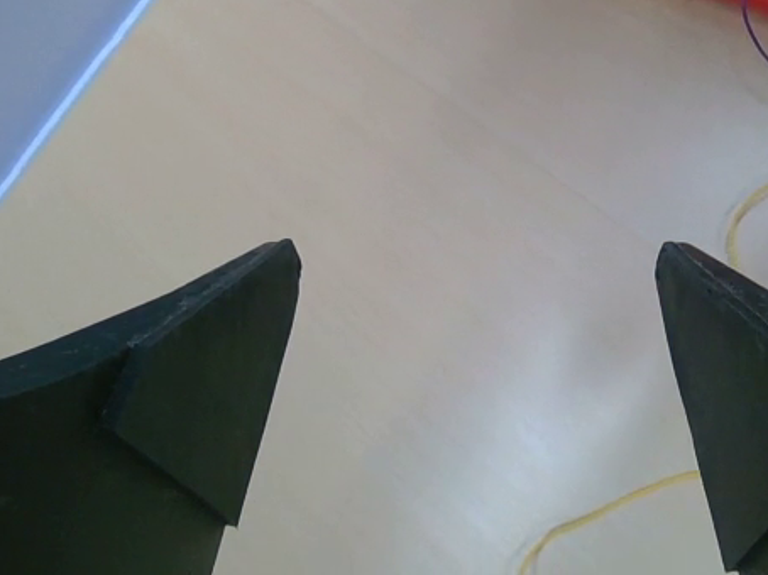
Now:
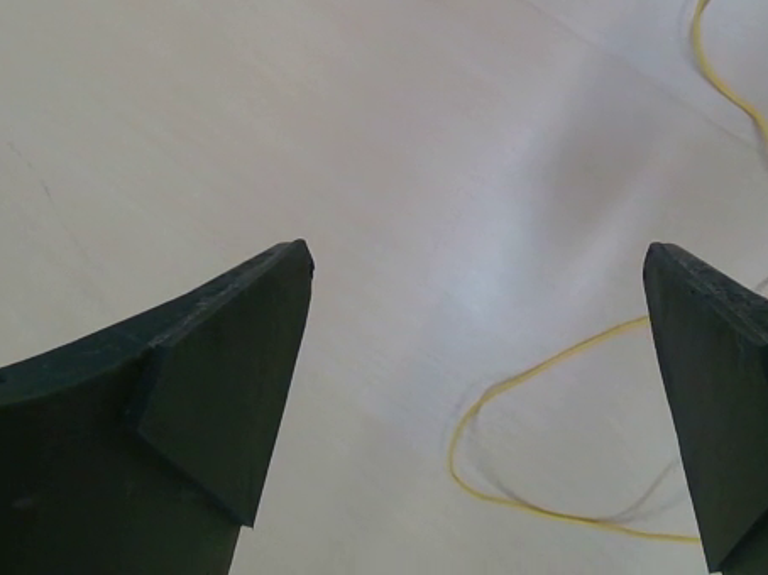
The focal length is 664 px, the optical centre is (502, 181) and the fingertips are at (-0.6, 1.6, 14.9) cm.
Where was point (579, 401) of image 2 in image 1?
[631, 547]
